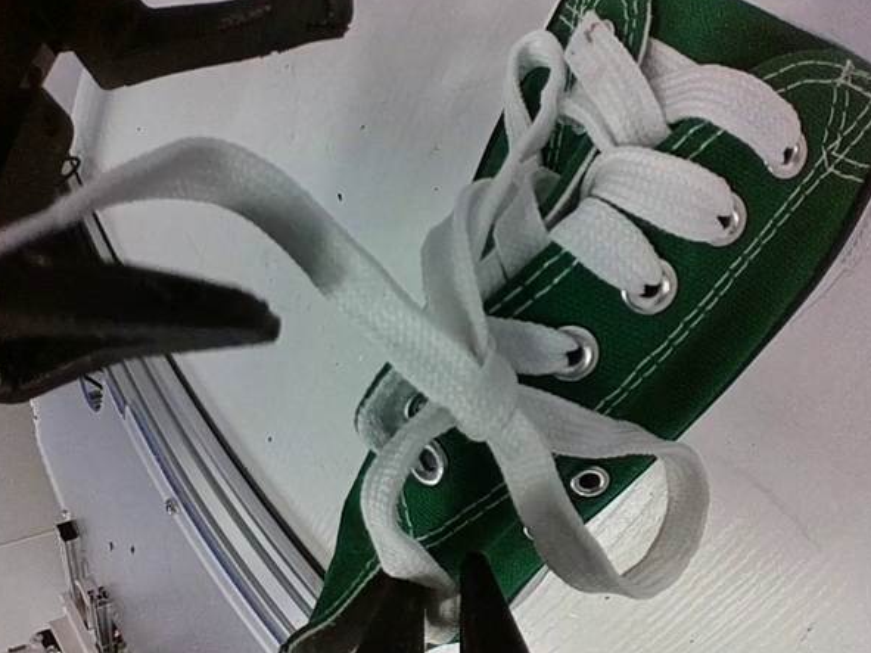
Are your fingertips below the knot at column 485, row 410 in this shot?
Yes.
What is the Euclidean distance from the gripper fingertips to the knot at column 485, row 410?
Something like 4cm.
